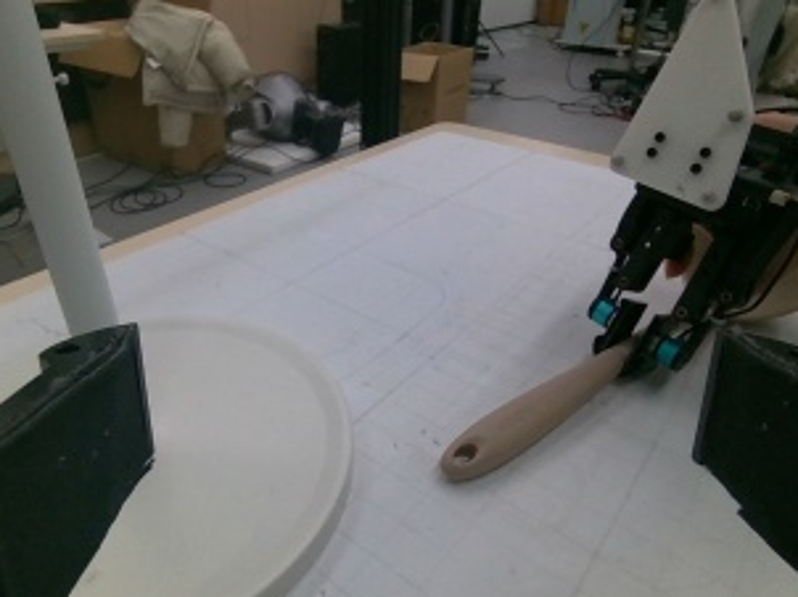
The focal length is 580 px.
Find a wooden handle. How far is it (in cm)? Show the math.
Location: (519, 423)
Edges: (527, 391), (552, 428)
Size in pixels = sqrt((552 - 527)^2 + (428 - 391)^2) = 45 px
Actual size ≈ 2.2 cm
Distance = focal length * actual size / size in pixels = 580 * 2.2 / 45 = 28.4 cm
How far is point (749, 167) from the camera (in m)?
0.263
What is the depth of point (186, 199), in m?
2.135
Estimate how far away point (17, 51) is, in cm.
16.9
